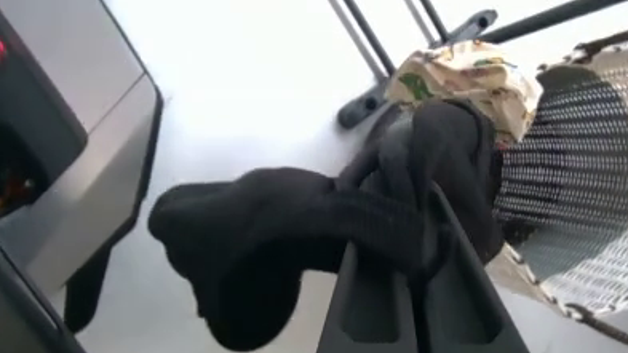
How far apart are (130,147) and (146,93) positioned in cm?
6.5

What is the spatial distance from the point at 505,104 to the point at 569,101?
1.414ft

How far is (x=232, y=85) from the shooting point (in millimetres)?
893

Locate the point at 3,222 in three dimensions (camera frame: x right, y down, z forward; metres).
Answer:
(-0.324, 0.049, 0.567)

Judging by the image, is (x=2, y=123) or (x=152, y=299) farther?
(x=152, y=299)

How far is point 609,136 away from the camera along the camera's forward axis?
33.16 inches

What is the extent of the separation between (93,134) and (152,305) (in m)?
0.37

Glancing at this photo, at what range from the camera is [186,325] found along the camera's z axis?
2.894 feet

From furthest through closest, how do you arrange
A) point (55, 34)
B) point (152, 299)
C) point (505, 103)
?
point (152, 299)
point (55, 34)
point (505, 103)

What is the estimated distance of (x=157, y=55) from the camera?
0.85 metres

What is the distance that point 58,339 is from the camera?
35.9 centimetres

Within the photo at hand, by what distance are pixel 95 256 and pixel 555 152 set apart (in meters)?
0.80

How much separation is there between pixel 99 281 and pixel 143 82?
237 millimetres

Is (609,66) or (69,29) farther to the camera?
(609,66)

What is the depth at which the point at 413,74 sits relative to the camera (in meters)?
0.61

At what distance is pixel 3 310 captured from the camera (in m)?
0.34

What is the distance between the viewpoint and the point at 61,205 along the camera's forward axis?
58.5 centimetres

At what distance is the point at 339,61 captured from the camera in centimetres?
95.6

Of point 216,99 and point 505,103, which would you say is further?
point 216,99

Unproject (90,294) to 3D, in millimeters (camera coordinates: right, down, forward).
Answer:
(-257, 137, 613)

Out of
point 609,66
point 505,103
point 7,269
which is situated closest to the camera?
point 7,269

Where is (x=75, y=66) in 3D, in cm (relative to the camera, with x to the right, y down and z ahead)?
(-25.5, -11.8, 58.4)

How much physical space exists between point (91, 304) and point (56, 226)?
0.10m
